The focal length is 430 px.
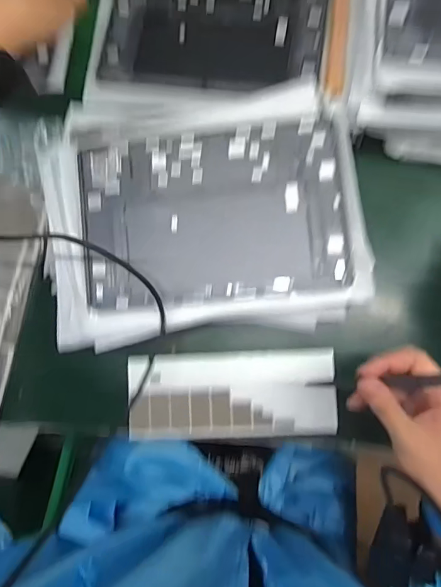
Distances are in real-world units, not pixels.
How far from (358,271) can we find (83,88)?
1.212 feet

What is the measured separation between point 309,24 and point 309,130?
175 millimetres

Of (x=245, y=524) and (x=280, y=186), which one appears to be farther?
(x=245, y=524)

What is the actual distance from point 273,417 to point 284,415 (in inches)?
0.42

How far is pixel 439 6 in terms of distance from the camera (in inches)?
14.28

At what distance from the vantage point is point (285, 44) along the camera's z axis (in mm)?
491

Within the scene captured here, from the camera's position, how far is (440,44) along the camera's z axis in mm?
366

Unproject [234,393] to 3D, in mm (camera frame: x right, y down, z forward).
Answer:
(15, 106, 455)

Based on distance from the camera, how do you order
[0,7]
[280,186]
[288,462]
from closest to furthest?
[0,7] < [280,186] < [288,462]

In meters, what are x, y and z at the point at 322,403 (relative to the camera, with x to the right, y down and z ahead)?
(0.107, 0.115, 0.446)

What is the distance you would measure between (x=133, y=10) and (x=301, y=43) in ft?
0.67

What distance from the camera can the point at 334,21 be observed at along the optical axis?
1.512 ft

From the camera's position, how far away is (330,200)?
0.41 metres

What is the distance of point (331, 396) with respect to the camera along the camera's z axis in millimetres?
446

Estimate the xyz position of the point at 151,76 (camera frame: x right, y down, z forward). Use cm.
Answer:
(-8.0, -25.3, 49.2)

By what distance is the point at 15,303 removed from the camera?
47.6 cm

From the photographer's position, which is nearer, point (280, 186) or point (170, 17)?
point (280, 186)

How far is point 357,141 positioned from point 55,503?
606 mm

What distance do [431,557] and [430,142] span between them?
0.37 meters

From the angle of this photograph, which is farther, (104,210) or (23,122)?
(23,122)

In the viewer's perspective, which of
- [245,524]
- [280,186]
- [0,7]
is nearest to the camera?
[0,7]

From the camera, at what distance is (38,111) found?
0.48 metres

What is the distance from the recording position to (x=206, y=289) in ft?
1.34
